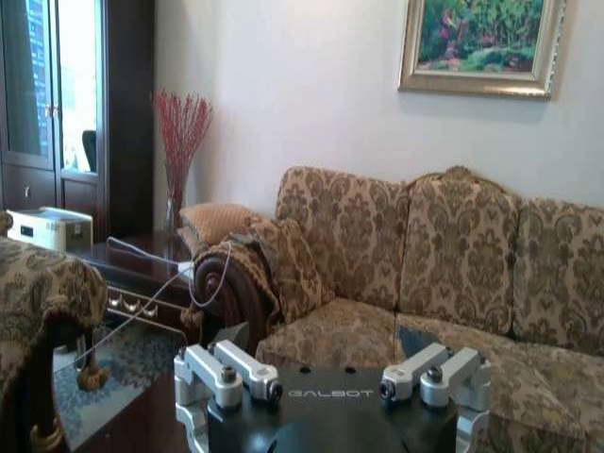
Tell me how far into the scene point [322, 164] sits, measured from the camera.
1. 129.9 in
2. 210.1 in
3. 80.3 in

3

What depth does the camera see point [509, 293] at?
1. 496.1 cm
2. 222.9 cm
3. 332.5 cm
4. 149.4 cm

4

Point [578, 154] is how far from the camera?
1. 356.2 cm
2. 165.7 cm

2

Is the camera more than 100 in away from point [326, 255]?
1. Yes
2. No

2

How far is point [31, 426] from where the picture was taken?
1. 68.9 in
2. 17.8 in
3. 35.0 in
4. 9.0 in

3

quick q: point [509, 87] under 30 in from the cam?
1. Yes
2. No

2

